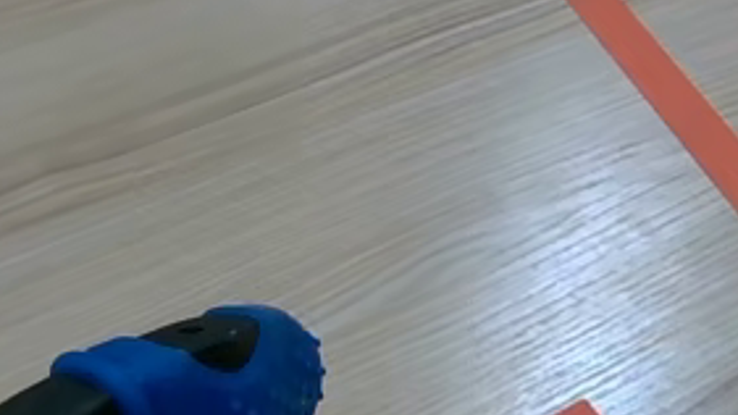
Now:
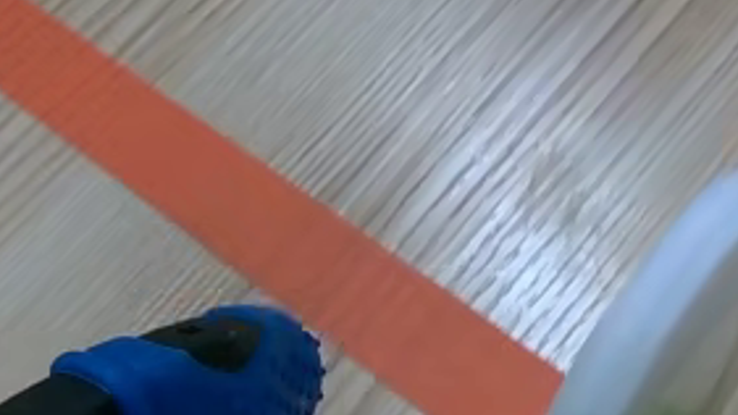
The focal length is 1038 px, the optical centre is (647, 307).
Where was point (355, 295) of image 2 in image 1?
out of view
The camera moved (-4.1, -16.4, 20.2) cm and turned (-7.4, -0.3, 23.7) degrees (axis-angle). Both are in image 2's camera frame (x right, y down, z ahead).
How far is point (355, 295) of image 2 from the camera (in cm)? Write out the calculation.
Same point in image 1: out of view, so can't triangulate
Estimated depth ≈ 18.3 cm
